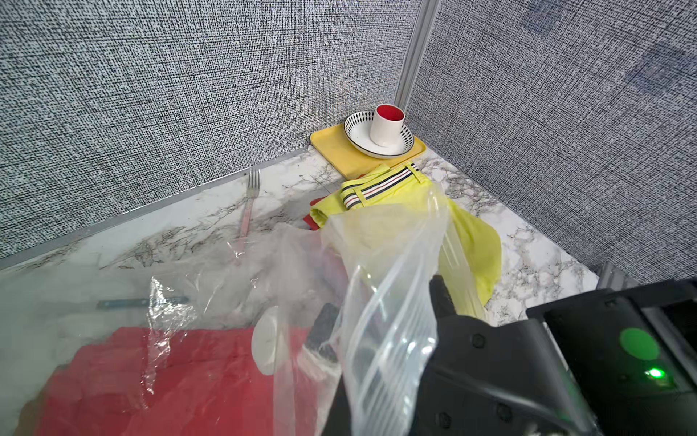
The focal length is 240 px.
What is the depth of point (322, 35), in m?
0.531
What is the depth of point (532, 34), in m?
0.531
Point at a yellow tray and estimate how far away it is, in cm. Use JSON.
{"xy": [349, 161], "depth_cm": 63.3}
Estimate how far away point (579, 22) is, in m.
0.476
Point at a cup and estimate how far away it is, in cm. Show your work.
Location: (388, 118)
Edges: (372, 121), (400, 129)
Span in pixels = √((400 - 372)² + (129 - 121)²) = 29 px
True span ≈ 7.9 cm
Depth = focal length × true span / span in pixels = 240 × 7.9 / 29 = 65.4 cm
